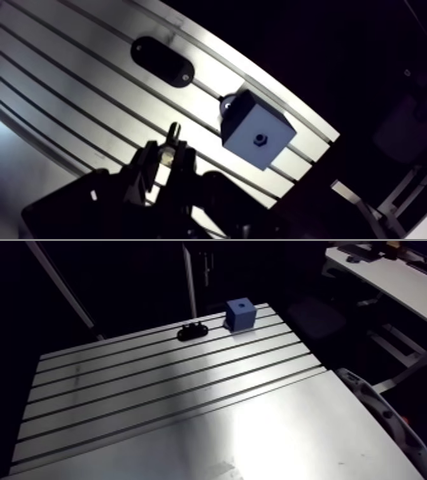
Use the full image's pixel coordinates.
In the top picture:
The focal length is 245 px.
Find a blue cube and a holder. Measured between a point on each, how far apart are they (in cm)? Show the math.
Blue cube: at (257, 130), depth ≈ 31.5 cm
Holder: at (162, 59), depth ≈ 33.6 cm
Offset across the image ≈ 16.4 cm
Depth offset = 33.6 - 31.5 = 2.1 cm
Total distance = sqrt(offset across the image^2 + depth offset^2) = sqrt(16.4^2 + 2.1^2) = 16.5 cm
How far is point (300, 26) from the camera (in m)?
1.14
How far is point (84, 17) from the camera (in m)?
0.31
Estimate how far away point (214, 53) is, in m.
0.35
